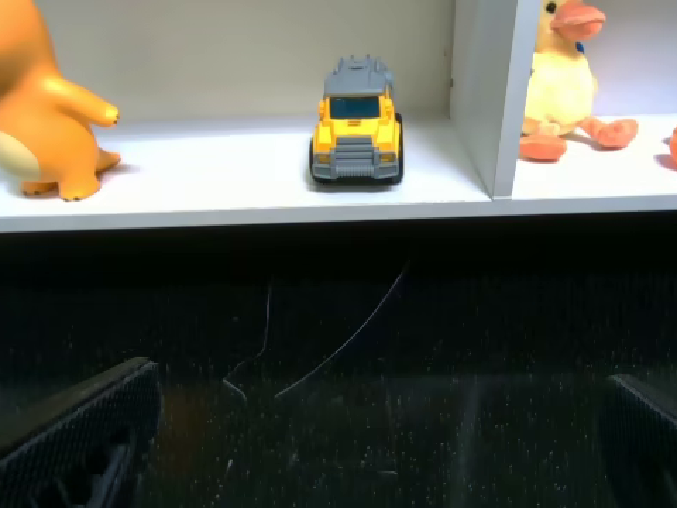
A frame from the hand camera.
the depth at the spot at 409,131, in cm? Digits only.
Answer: 39.5
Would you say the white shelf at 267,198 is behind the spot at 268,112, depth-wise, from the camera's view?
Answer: no
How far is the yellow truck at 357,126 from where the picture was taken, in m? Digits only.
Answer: 0.284
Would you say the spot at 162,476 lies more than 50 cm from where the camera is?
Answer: no
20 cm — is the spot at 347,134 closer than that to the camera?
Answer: no
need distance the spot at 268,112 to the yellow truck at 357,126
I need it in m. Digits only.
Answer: 0.203
